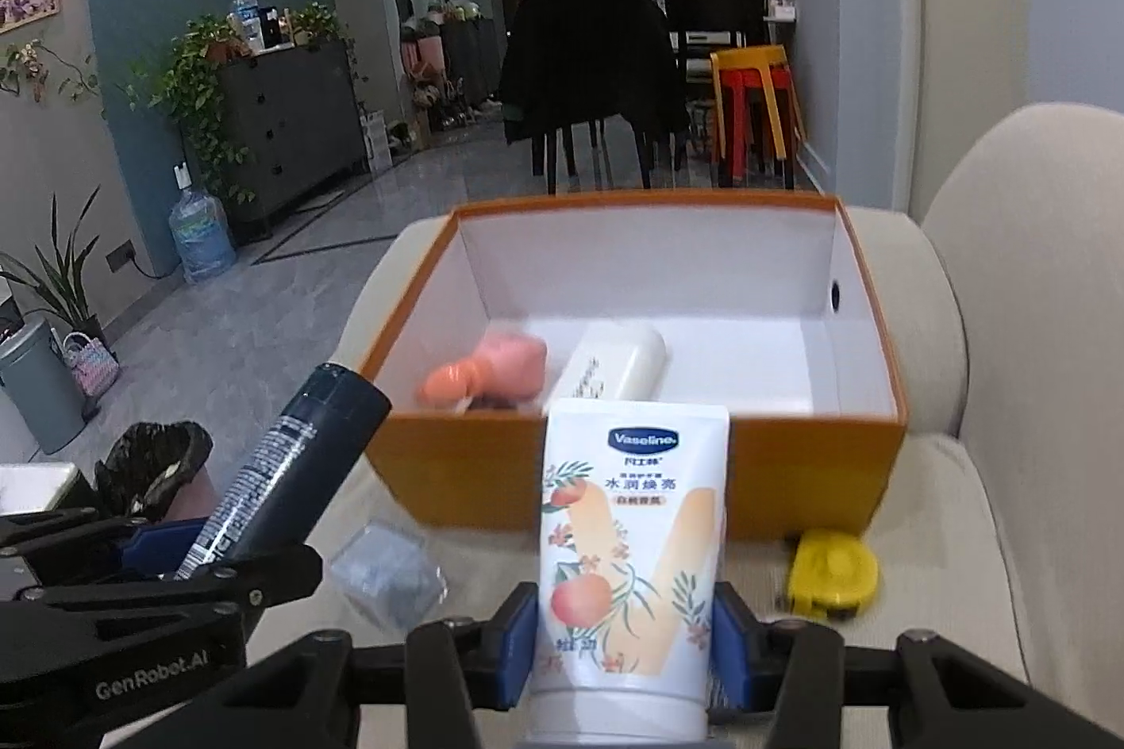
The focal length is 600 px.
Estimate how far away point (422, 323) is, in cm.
37.7
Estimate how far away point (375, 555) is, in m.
0.300
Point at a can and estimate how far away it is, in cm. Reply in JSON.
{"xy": [279, 470], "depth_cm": 17.4}
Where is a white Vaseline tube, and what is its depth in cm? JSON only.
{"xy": [632, 549], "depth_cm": 12.5}
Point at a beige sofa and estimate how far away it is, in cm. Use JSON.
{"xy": [1033, 478], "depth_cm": 32.2}
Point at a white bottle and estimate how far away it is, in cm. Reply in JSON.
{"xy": [616, 366], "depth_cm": 41.5}
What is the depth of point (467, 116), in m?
4.290
